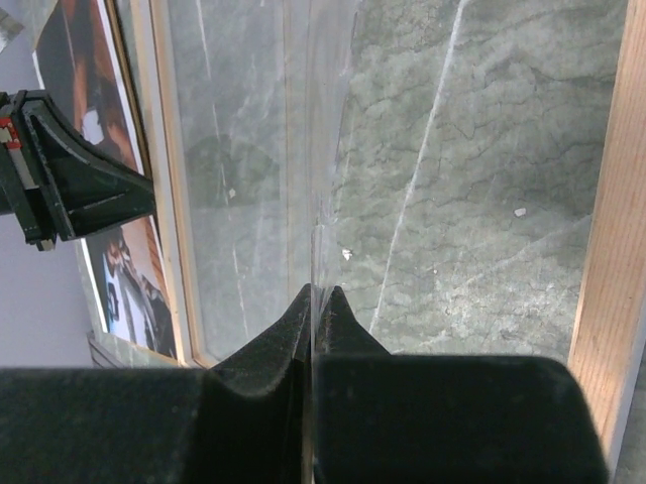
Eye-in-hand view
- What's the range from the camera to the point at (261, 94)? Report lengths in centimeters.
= 25.9
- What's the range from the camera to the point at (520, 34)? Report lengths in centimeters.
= 14.5
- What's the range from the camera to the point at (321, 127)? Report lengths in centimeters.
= 22.8
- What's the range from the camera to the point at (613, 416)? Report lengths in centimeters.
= 14.2
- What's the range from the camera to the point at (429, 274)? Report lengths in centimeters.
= 19.6
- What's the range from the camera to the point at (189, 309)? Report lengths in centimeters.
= 40.2
